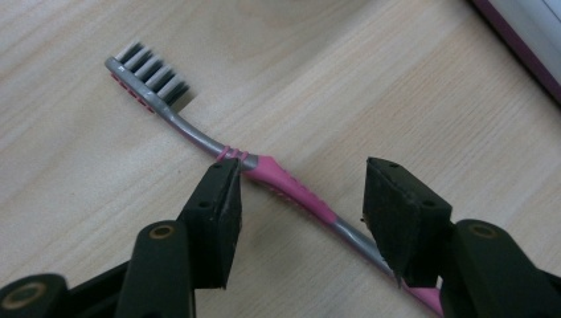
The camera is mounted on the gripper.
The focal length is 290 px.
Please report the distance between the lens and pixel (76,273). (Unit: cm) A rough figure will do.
Depth: 11 cm.
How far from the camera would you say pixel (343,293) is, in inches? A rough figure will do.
It's roughly 5 in from the lens.
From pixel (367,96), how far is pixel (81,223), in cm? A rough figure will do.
Approximately 13 cm.
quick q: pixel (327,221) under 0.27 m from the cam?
Yes.
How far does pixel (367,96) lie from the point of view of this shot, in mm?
Around 128 mm.
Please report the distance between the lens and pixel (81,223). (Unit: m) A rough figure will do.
Close to 0.11 m.
